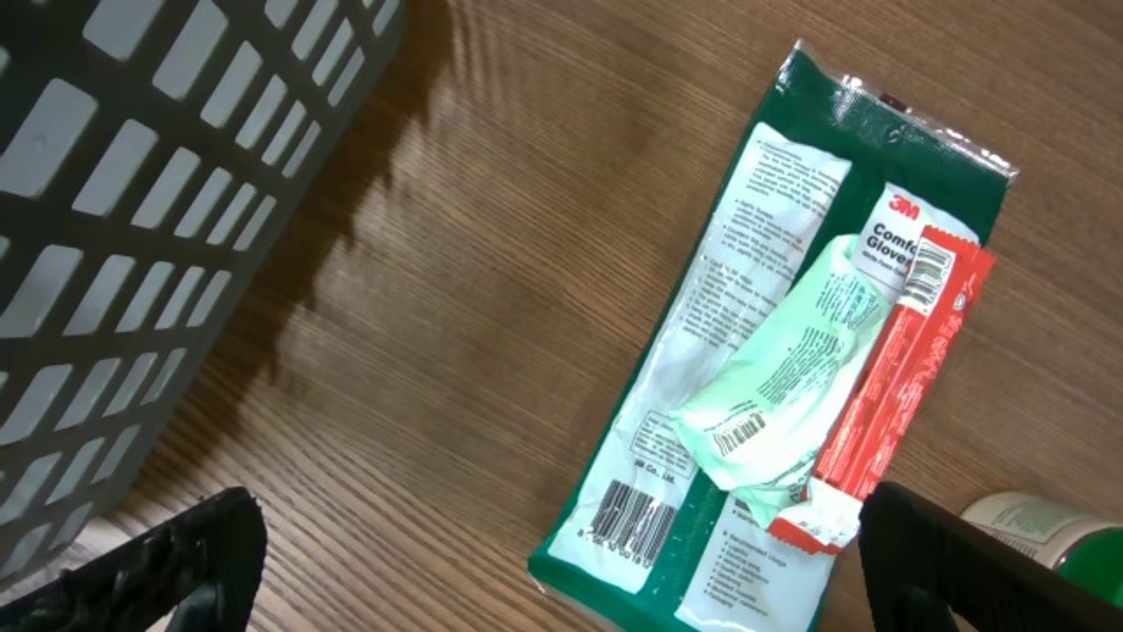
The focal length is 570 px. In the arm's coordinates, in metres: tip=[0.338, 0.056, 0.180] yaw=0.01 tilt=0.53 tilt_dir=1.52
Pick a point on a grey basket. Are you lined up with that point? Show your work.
Grey basket: at (181, 102)
Going straight down, the gripper lands at: (548, 413)
Gap right in the picture ≈ -0.112 m
Gap up in the picture ≈ 0.102 m
Picture right, in the arm's axes = (cos(yaw), sin(yaw)) = (cos(0.01), sin(0.01)) = (1.000, 0.010)
Picture up, in the arm's axes = (-sin(yaw), cos(yaw)) = (-0.010, 1.000)
Move = gap right · picture right + gap up · picture up = -0.112 · (1.000, 0.010) + 0.102 · (-0.010, 1.000) = (-0.113, 0.101) m
Goal = tip + move = (0.338, 0.056) + (-0.113, 0.101) = (0.225, 0.157) m
Length of the move = √((-0.113)² + 0.101²) = 0.152 m
Lined up (within 0.02 m)? 0.152 ≥ 0.02, so no
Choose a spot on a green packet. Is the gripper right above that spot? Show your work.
Green packet: at (657, 553)
Going straight down, the gripper lands at: (548, 413)
Gap right in the picture ≈ 0.052 m
Gap up in the picture ≈ -0.065 m
Picture right, in the arm's axes = (cos(yaw), sin(yaw)) = (cos(0.01), sin(0.01)) = (1.000, 0.010)
Picture up, in the arm's axes = (-sin(yaw), cos(yaw)) = (-0.010, 1.000)
Move = gap right · picture right + gap up · picture up = 0.052 · (1.000, 0.010) + (-0.065) · (-0.010, 1.000) = (0.053, -0.064) m
Goal = tip + move = (0.338, 0.056) + (0.053, -0.064) = (0.391, -0.008) m
Length of the move = √(0.053² + (-0.064)²) = 0.083 m
Lined up (within 0.02 m)? 0.083 ≥ 0.02, so no
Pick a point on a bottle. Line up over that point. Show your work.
Bottle: at (1074, 541)
Going straight down, the gripper lands at: (548, 413)
Gap right in the picture ≈ 0.218 m
Gap up in the picture ≈ -0.046 m
Picture right, in the arm's axes = (cos(yaw), sin(yaw)) = (cos(0.01), sin(0.01)) = (1.000, 0.010)
Picture up, in the arm's axes = (-sin(yaw), cos(yaw)) = (-0.010, 1.000)
Move = gap right · picture right + gap up · picture up = 0.218 · (1.000, 0.010) + (-0.046) · (-0.010, 1.000) = (0.218, -0.044) m
Goal = tip + move = (0.338, 0.056) + (0.218, -0.044) = (0.556, 0.012) m
Length of the move = √(0.218² + (-0.044)²) = 0.222 m
Lined up before moving (within 0.02 m)? 0.222 ≥ 0.02, so no
